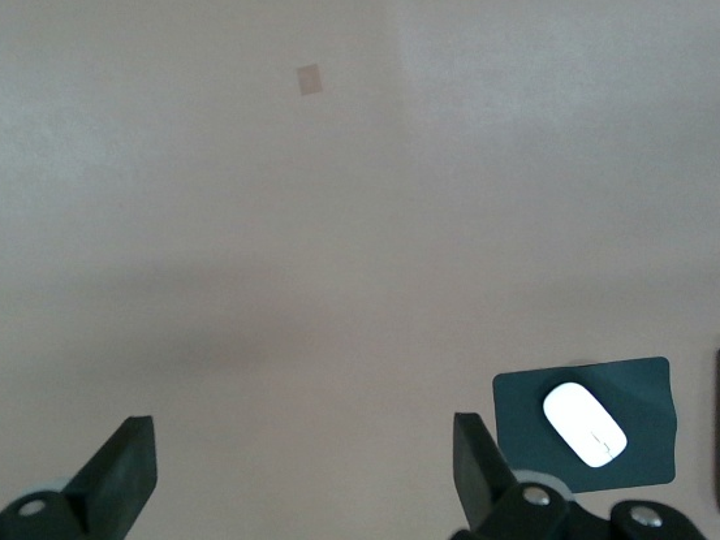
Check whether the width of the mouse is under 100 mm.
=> yes
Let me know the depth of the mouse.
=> about 565 mm
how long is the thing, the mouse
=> about 106 mm
